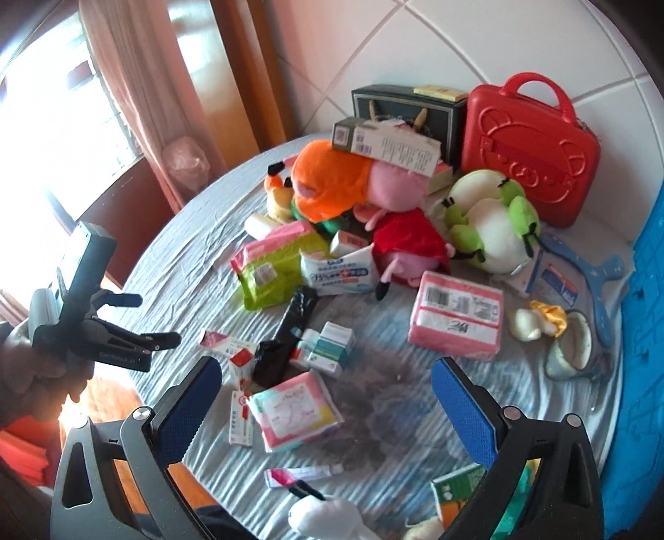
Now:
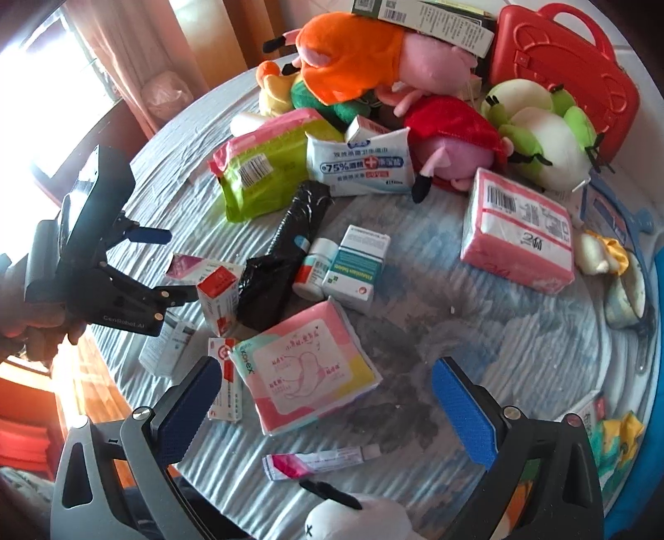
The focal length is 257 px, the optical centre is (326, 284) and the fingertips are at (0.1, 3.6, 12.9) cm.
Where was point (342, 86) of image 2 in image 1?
[326, 211]
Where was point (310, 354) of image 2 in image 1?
[297, 402]
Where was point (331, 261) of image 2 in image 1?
[314, 345]
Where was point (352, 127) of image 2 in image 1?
[334, 241]
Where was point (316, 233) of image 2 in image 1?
[306, 324]
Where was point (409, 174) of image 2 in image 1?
[374, 278]
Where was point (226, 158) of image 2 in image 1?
[244, 261]
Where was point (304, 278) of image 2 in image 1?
[296, 356]
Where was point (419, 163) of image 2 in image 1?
[380, 270]
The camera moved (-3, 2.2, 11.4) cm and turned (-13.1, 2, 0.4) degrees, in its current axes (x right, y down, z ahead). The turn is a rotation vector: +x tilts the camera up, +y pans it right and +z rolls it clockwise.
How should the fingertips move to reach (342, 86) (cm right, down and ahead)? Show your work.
Same point in image 1: (326, 211)
Lens distortion: too large to triangulate
Depth by eye ≈ 20.2 cm
Right of the camera ≈ 1.5 cm
Down from the camera ≈ -19.9 cm
From the fingertips = (right, down, depth) − fingertips = (1.5, -19.9, 20.2) − (0.1, 3.6, 12.9) = (1.4, -23.5, 7.3) cm
If I closed now, would that point be between the fingertips? no
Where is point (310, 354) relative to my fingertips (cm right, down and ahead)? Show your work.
Same point in image 1: (297, 402)
Lens distortion: too large to triangulate
Depth by eye ≈ 16.2 cm
Right of the camera = (x − centre x) × depth ÷ focal length = (310 − 326) × 16.2 ÷ 257 = -1.0 cm
Down from the camera = (y − centre y) × depth ÷ focal length = (354 − 284) × 16.2 ÷ 257 = 4.4 cm
From the fingertips = (right, down, depth) − fingertips = (-1.0, 4.4, 16.2) − (0.1, 3.6, 12.9) = (-1.1, 0.8, 3.3) cm
If I closed now, would that point be between the fingertips? no
